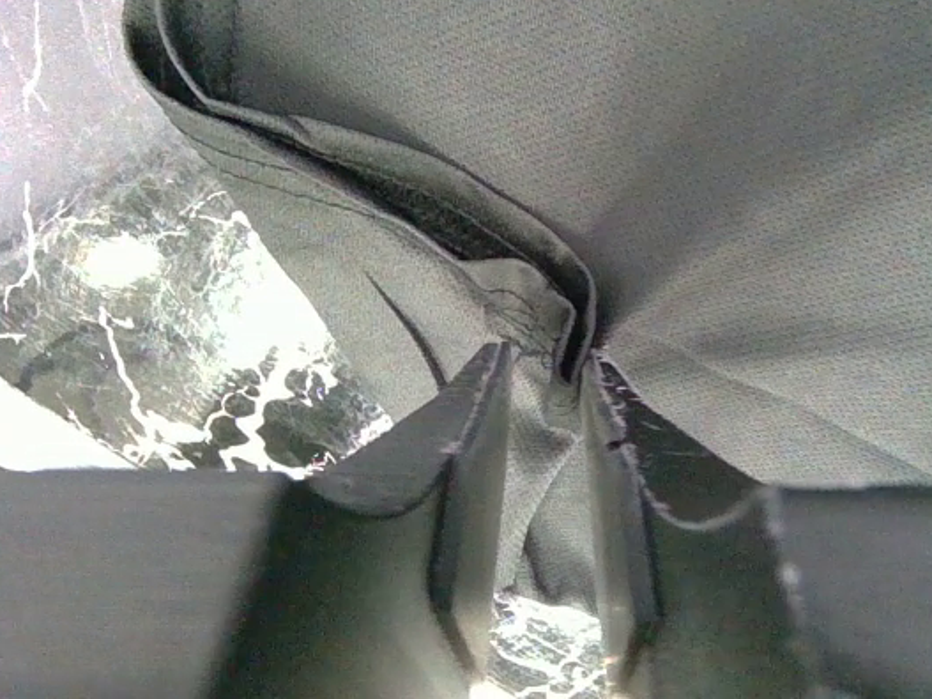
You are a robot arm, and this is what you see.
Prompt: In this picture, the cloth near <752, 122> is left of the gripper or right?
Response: Right

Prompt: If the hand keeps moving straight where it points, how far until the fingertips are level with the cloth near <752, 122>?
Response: About 1.0 inches

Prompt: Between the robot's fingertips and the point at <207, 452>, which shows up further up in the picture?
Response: The robot's fingertips

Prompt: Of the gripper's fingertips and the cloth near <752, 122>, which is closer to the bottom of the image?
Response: The gripper's fingertips

